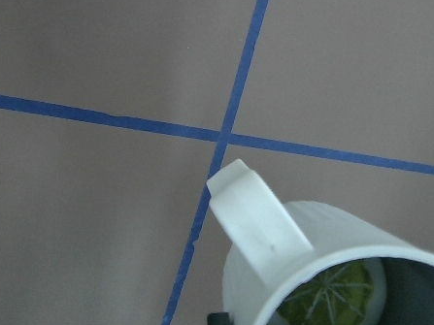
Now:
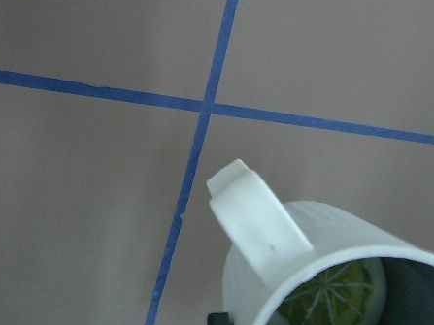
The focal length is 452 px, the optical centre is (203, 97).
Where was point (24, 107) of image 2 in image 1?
[47, 135]
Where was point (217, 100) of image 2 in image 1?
[233, 131]
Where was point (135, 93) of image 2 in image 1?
[154, 123]
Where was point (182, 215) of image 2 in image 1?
[194, 242]
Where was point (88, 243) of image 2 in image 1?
[103, 267]
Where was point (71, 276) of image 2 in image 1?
[85, 299]
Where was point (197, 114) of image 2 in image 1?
[214, 144]
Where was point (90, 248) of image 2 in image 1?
[105, 272]
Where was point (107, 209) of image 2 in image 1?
[122, 234]
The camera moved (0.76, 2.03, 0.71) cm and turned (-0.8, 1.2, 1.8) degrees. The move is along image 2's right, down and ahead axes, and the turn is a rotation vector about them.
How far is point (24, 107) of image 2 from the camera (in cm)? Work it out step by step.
Match in image 1: (47, 135)
Lens distortion: small
Corrected for the turn = (47, 135) rotated by (0.8, -1.2, -1.8) degrees = (38, 134)
Shift in y = 134 - 107 = 27 px
Pixels from centre = 134 - 97 = 37 px
Depth = (focal length * move down - pixels from centre * move ahead) / shift = (452 * 2.03 - 37 * 0.71) / 27 = (917.56 - 26.27) / 27 = 891.29 / 27 = 33.0 cm
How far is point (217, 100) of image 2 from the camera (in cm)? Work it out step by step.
Match in image 1: (233, 131)
Lens distortion: small
Corrected for the turn = (233, 131) rotated by (0.8, -1.2, -1.8) degrees = (224, 124)
Shift in y = 124 - 100 = 24 px
Pixels from centre = 124 - 97 = 27 px
Depth = (focal length * move down - pixels from centre * move ahead) / shift = (452 * 2.03 - 27 * 0.71) / 24 = (917.56 - 19.17) / 24 = 898.39 / 24 = 37.4 cm
